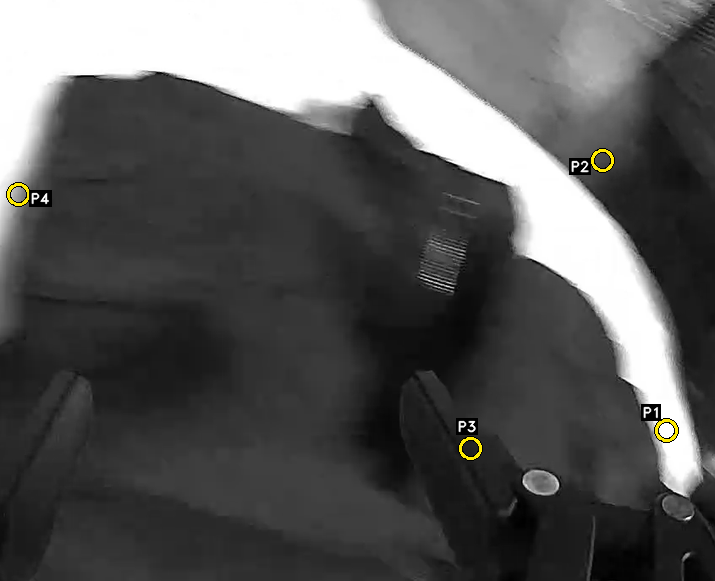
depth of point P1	601 mm
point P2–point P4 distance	1218 mm
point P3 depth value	92 mm
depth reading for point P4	219 mm
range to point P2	1129 mm
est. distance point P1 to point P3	671 mm
